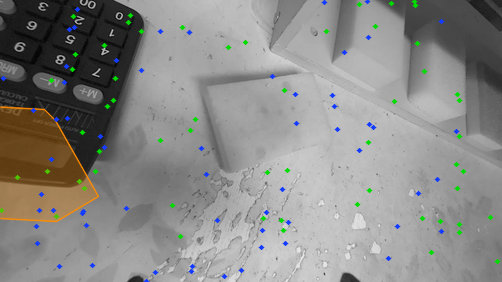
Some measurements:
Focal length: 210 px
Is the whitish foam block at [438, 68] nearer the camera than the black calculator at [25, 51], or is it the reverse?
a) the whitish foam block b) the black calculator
b) the black calculator

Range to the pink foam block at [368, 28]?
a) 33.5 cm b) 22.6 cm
b) 22.6 cm

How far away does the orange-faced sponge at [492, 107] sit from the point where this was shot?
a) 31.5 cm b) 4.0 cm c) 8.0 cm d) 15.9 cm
a) 31.5 cm

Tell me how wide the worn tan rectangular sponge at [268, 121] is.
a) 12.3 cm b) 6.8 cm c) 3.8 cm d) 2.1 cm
b) 6.8 cm

